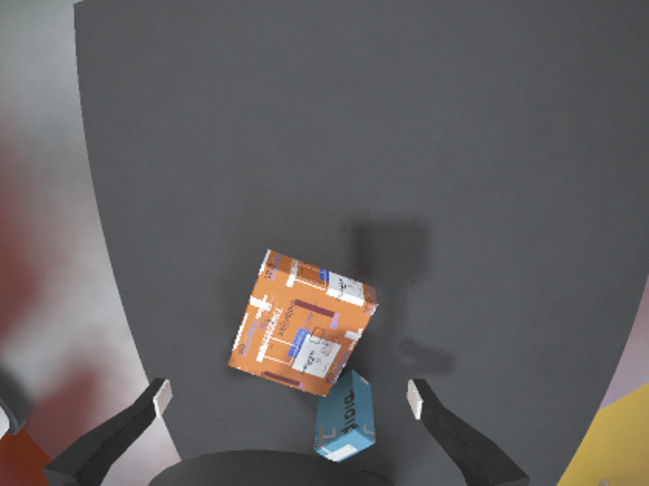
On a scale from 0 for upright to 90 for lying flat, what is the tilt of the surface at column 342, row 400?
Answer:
0°.
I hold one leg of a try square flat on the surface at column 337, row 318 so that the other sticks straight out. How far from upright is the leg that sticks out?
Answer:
0°.
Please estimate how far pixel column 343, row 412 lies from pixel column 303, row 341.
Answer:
2.2 inches.
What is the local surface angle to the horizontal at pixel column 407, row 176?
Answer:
0°.
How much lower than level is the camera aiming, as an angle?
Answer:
68°.
